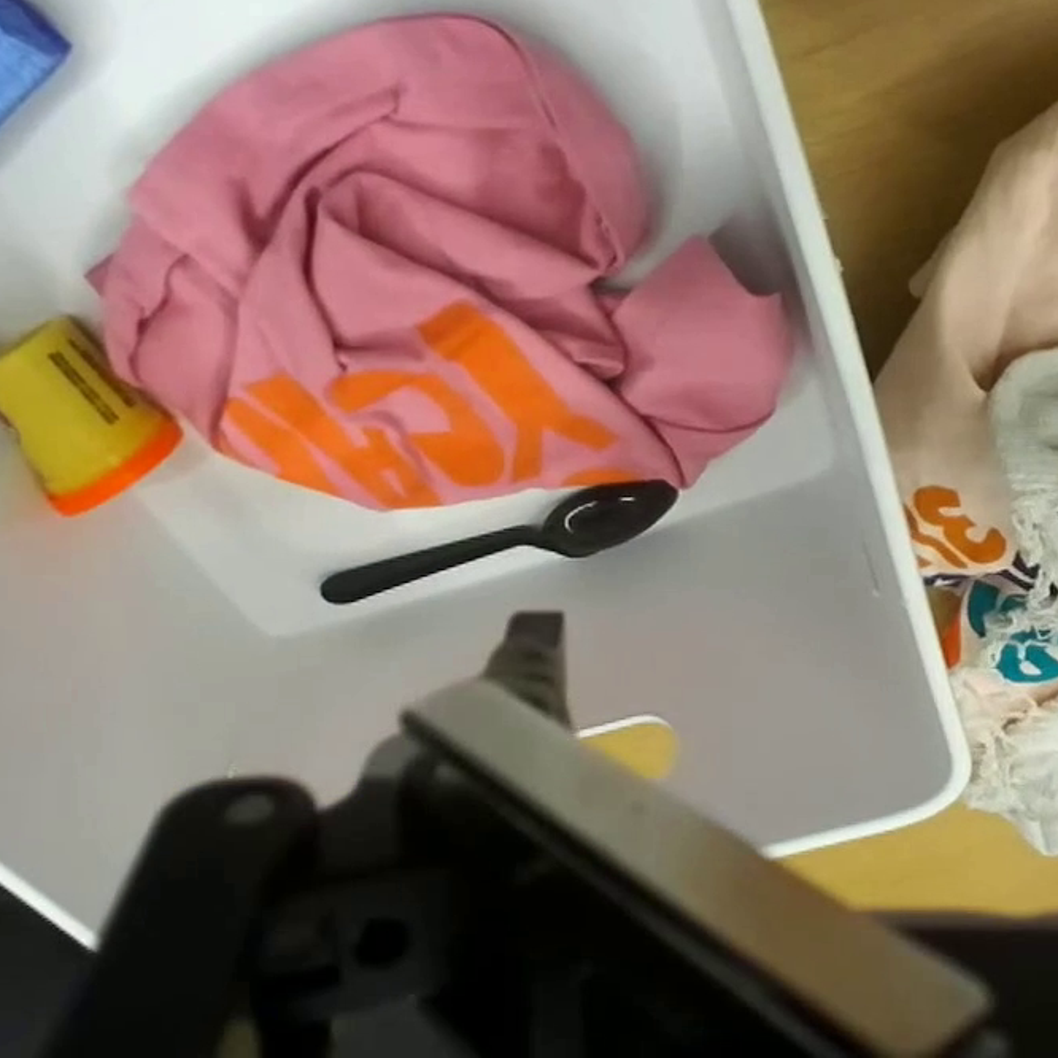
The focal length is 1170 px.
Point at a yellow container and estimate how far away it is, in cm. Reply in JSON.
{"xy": [102, 436], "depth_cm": 39.5}
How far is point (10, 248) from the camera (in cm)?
38.7
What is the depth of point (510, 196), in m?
0.367
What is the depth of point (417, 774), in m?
0.114
